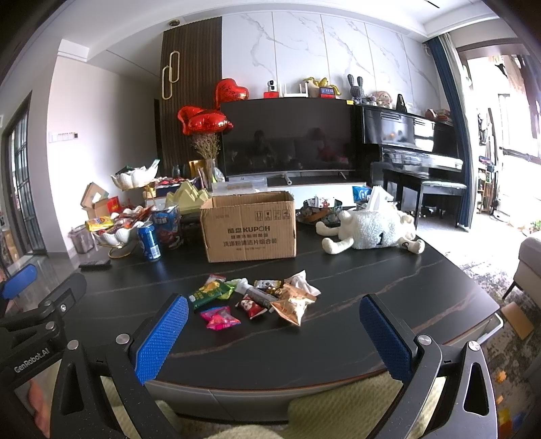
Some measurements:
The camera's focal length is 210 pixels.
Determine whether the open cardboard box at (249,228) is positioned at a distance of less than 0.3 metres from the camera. no
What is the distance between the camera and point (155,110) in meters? 3.03 metres
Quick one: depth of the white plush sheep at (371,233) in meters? 0.53 metres
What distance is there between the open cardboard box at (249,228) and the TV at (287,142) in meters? 1.51 metres
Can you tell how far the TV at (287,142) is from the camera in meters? 1.76 metres
